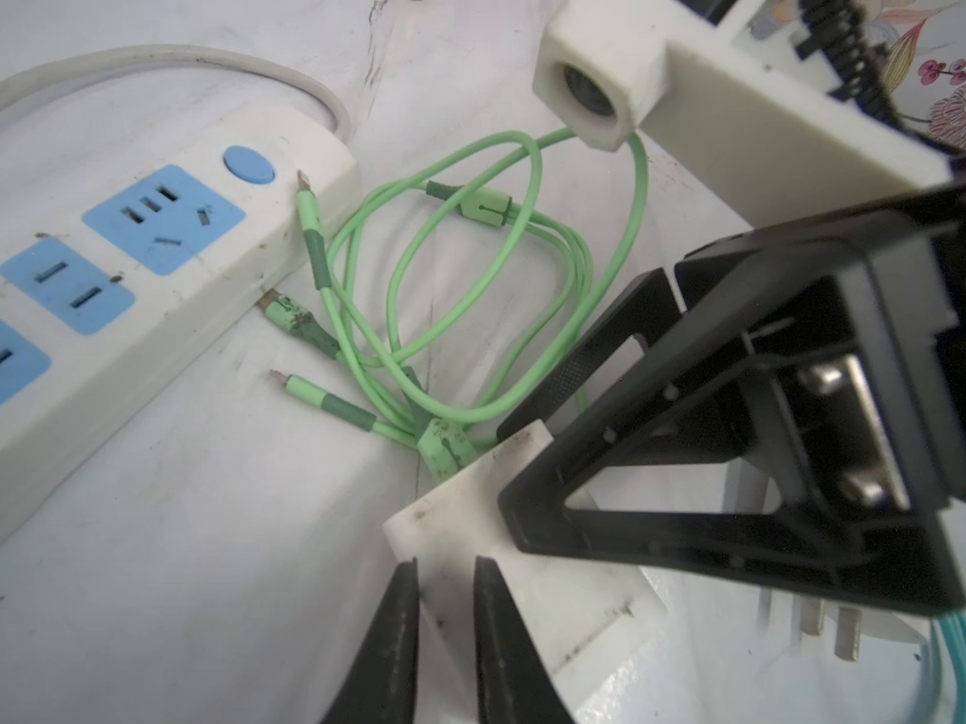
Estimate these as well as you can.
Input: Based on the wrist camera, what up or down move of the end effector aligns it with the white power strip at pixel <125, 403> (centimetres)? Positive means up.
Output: +2.2
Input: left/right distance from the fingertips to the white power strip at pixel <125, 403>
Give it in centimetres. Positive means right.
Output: -9.5
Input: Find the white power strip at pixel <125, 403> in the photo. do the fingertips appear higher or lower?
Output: lower
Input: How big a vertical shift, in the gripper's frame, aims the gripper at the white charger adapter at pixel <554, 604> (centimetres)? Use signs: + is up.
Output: -0.5
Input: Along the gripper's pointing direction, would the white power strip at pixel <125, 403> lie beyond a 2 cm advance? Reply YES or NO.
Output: YES
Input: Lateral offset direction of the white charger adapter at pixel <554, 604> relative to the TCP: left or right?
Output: right
